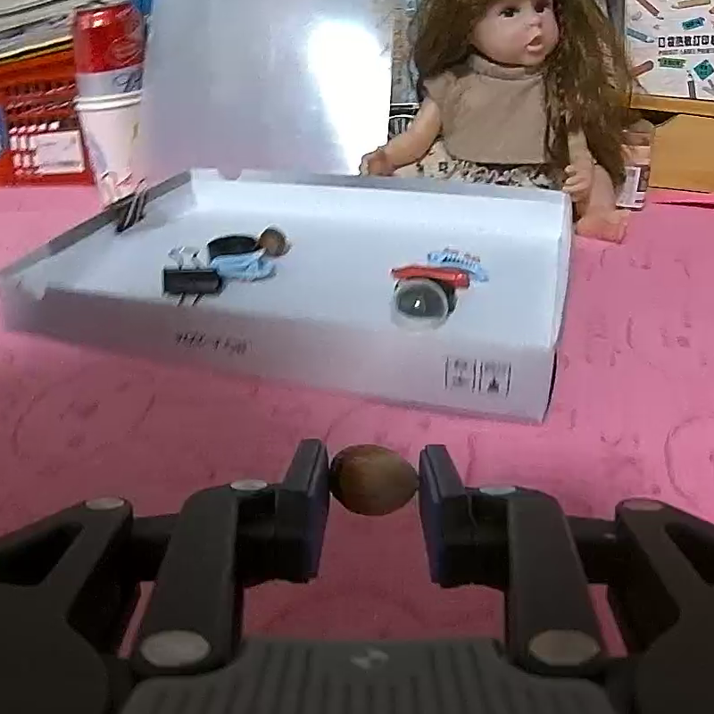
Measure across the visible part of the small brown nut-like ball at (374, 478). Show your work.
Real span ≈ 1.5 cm
Edge pixels: (374, 444), (374, 517)
Span in the image = 517 - 444 = 73 px
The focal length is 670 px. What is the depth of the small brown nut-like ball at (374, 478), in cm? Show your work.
Distance from the camera = focal length · real span / span in the image = 670 · 1.5 / 73 = 13.8 cm
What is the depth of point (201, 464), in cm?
24.6
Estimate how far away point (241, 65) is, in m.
0.551
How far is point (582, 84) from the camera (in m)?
0.473
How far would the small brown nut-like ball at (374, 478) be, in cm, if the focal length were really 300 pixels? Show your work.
Distance from the camera = focal length · real span / span in the image = 300 · 1.5 / 73 = 6.2 cm
